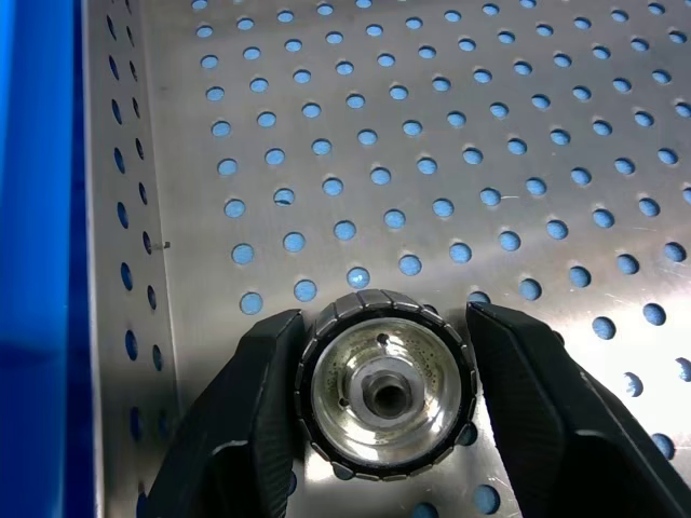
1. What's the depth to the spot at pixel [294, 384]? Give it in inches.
Approx. 3.8 in
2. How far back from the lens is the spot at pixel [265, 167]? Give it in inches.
Approx. 5.3 in
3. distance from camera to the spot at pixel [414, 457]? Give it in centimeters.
Approx. 9.5 cm
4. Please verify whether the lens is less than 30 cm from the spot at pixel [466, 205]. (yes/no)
Yes
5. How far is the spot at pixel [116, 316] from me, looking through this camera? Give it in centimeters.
Approx. 9.2 cm
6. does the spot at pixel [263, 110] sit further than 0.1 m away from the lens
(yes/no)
Yes
